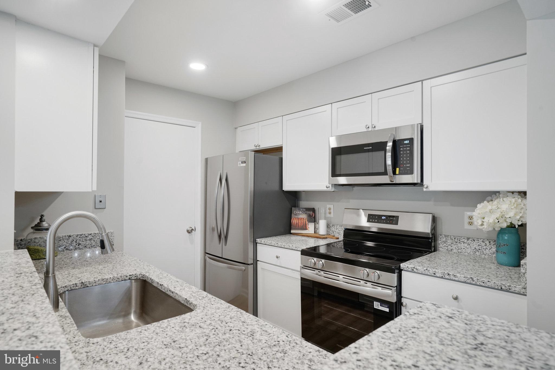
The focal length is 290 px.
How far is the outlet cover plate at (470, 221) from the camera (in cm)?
206.1
